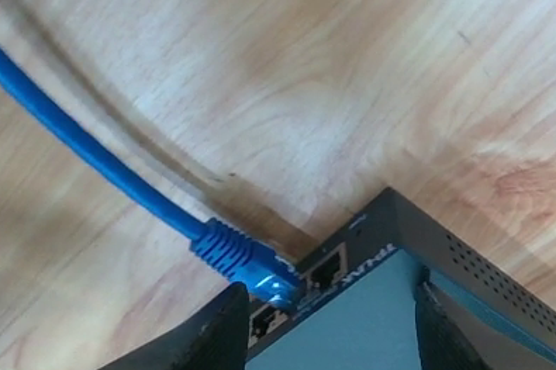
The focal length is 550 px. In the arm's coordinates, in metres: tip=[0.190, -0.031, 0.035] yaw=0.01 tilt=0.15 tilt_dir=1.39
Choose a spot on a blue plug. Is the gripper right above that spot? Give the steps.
Blue plug: at (244, 262)
Going straight down, the gripper lands at: (331, 289)
Offset right in the image ≈ -0.024 m
Offset up in the image ≈ 0.005 m
Image right, in the arm's axes = (cos(yaw), sin(yaw)) = (cos(0.01), sin(0.01)) = (1.000, 0.010)
Image up, in the arm's axes = (-sin(yaw), cos(yaw)) = (-0.010, 1.000)
Move = offset right × image right + offset up × image up = -0.024 × (1.000, 0.010) + 0.005 × (-0.010, 1.000) = (-0.024, 0.005) m
Goal = tip + move = (0.190, -0.031) + (-0.024, 0.005) = (0.166, -0.026) m
Distance to move = √((-0.024)² + 0.005²) = 0.025 m
Lined up (within 0.02 m)? 0.025 ≥ 0.02, so no
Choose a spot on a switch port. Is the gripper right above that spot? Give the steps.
Switch port: at (325, 262)
Going straight down, the gripper lands at: (331, 289)
Offset right in the image ≈ -0.001 m
Offset up in the image ≈ -0.001 m
Image right, in the arm's axes = (cos(yaw), sin(yaw)) = (cos(0.01), sin(0.01)) = (1.000, 0.010)
Image up, in the arm's axes = (-sin(yaw), cos(yaw)) = (-0.010, 1.000)
Move = offset right × image right + offset up × image up = -0.001 × (1.000, 0.010) + (-0.001) × (-0.010, 1.000) = (-0.001, -0.001) m
Goal = tip + move = (0.190, -0.031) + (-0.001, -0.001) = (0.189, -0.032) m
Distance to move = √((-0.001)² + (-0.001)²) = 0.001 m
Lined up (within 0.02 m)? 0.001 < 0.02, so yes
